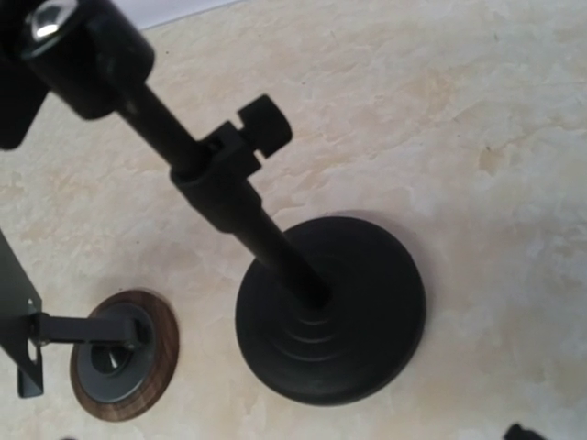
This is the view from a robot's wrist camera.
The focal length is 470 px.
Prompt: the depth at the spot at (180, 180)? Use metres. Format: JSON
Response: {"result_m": 0.152}

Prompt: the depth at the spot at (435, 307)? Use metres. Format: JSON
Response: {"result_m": 0.248}

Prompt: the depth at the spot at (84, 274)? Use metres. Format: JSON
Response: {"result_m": 0.364}

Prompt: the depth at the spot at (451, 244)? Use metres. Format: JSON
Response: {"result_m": 0.262}

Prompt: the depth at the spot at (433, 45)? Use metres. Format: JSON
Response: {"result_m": 0.342}

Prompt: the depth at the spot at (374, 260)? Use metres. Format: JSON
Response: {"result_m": 0.257}

